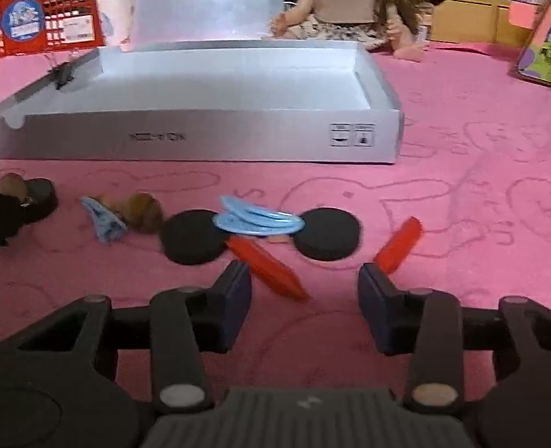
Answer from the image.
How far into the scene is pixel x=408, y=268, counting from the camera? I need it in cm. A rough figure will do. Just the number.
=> 18
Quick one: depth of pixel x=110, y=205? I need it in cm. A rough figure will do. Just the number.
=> 20
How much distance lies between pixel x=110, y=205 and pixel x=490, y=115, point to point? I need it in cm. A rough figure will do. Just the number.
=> 32
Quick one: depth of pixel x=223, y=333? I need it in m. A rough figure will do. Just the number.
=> 0.10
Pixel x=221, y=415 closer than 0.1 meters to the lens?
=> yes
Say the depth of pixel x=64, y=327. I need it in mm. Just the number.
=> 82
